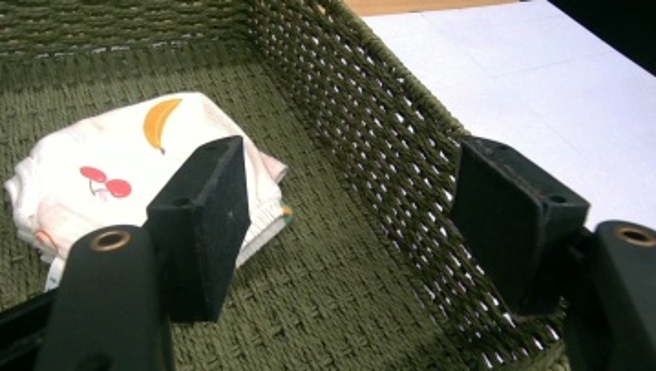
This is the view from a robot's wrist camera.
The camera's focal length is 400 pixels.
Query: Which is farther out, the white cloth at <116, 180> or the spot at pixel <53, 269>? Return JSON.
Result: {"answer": "white cloth at <116, 180>"}
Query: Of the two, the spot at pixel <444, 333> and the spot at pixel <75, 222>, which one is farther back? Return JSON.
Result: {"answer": "spot at pixel <444, 333>"}
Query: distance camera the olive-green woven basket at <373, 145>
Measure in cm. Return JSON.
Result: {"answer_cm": 26.1}
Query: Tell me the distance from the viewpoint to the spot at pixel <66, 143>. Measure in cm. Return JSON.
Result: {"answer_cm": 23.9}
